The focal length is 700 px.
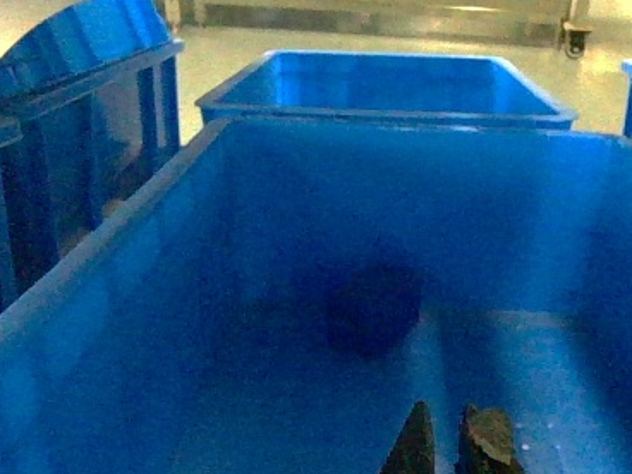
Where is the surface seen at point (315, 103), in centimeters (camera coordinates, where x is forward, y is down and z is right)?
(97.7, -18.3, 0.1)

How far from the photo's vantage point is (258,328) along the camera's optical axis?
0.55 meters

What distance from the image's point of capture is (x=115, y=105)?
77.3 cm

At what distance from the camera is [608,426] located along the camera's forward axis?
431 millimetres

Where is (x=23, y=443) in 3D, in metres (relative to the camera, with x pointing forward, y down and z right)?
(0.224, 0.065, -0.091)

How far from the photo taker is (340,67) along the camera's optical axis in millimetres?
967

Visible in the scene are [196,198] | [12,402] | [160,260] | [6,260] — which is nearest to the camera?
[12,402]

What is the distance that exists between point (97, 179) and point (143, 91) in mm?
189

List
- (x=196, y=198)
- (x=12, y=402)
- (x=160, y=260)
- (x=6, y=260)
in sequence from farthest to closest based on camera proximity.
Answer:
(x=6, y=260) > (x=196, y=198) > (x=160, y=260) > (x=12, y=402)

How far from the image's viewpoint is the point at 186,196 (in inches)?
16.35

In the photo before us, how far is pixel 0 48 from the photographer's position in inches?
19.30

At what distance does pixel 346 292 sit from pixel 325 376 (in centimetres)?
6.5

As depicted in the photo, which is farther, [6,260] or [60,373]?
[6,260]

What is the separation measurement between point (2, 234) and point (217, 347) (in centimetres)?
17.4

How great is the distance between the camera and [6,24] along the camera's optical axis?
50.5 cm

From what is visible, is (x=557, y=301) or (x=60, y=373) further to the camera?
(x=557, y=301)

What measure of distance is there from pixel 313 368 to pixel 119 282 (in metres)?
0.22

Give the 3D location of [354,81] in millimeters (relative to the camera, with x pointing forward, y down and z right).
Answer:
(967, -213, 55)

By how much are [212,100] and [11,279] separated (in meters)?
0.22

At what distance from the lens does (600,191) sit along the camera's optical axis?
1.703 feet

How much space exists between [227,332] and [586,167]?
301 mm

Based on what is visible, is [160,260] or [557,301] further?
[557,301]

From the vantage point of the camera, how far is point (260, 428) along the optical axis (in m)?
0.44
